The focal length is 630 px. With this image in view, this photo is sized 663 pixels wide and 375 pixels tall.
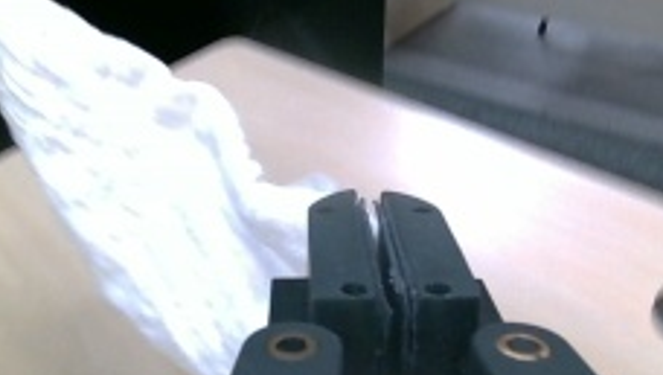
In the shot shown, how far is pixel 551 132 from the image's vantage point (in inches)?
62.01

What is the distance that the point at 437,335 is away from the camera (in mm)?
77

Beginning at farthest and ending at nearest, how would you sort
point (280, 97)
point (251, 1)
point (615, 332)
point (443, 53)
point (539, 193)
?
point (443, 53) > point (251, 1) > point (280, 97) > point (539, 193) > point (615, 332)

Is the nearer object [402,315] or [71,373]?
[402,315]

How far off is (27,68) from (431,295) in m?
0.208

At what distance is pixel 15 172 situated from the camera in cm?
54.8

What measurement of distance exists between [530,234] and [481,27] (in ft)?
5.706

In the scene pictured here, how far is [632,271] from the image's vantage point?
37.8 centimetres

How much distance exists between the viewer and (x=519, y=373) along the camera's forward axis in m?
0.065

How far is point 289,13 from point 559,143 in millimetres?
746

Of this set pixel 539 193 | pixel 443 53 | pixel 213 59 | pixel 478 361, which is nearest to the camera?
pixel 478 361

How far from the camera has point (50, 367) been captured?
1.233 feet

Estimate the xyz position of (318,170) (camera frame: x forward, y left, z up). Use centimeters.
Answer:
(49.6, 1.1, 1.3)

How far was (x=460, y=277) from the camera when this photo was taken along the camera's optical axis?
0.082 m

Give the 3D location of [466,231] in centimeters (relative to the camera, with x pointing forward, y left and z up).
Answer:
(42.3, -8.9, -2.9)

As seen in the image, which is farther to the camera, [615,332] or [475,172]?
[475,172]

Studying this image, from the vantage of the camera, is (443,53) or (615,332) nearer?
(615,332)

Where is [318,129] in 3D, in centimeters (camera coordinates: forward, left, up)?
(53.9, 1.2, 4.9)

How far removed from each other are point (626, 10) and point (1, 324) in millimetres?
1378

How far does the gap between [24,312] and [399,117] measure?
1.058 ft

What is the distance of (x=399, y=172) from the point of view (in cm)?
47.9

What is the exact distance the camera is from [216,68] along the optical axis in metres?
0.652

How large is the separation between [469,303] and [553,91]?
1745 mm
